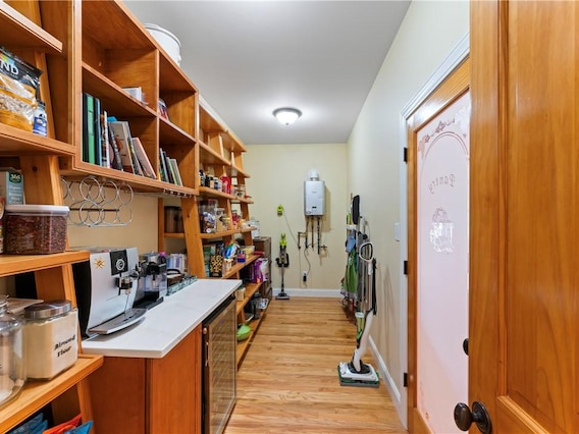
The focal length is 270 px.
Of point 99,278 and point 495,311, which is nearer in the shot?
point 495,311

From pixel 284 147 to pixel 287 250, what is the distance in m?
1.81

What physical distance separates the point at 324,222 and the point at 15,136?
13.8ft

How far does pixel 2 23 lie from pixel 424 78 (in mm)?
1757

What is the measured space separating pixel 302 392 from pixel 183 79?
2.46 meters

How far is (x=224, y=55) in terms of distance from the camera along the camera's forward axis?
7.23 ft

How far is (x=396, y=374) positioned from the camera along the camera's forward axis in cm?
199

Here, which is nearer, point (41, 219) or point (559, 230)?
point (559, 230)

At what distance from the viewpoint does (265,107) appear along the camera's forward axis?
10.5 ft

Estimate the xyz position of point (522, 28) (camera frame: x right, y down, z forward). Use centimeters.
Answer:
(46, -37, 53)

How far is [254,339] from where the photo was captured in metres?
3.05

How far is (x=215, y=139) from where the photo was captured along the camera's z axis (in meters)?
2.80

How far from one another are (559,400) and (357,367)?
217cm

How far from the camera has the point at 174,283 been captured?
183cm

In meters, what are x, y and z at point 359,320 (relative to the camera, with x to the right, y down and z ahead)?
(0.63, 0.93, 2.45)

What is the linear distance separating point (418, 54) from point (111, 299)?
80.7 inches

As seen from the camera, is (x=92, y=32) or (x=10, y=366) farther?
(x=92, y=32)

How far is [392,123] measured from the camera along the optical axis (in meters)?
2.10

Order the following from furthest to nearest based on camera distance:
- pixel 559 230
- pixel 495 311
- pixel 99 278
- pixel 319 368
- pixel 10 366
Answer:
pixel 319 368 → pixel 99 278 → pixel 10 366 → pixel 495 311 → pixel 559 230

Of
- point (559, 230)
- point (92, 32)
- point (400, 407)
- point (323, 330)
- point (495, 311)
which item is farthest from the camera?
point (323, 330)

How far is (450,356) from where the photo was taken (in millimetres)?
1271

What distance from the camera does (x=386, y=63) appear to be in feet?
7.23

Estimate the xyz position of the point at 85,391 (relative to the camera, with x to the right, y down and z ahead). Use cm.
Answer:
(-73, 63, 99)
